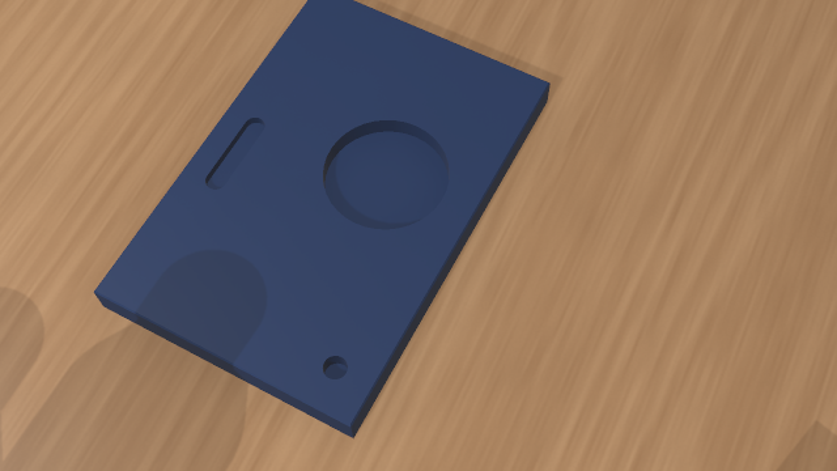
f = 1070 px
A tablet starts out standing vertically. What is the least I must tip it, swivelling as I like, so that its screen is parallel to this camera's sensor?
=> 63 deg.
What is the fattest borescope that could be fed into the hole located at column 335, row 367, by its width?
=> 0.007 m.
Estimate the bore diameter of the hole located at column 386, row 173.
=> 0.040 m.
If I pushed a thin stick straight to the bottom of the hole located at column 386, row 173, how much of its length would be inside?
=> 0.007 m.
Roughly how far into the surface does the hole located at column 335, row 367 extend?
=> 0.006 m.
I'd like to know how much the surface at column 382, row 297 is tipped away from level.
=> 0 deg.
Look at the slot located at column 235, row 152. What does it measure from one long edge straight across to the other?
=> 0.007 m.
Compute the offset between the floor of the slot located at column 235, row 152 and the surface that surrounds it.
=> 0.003 m.
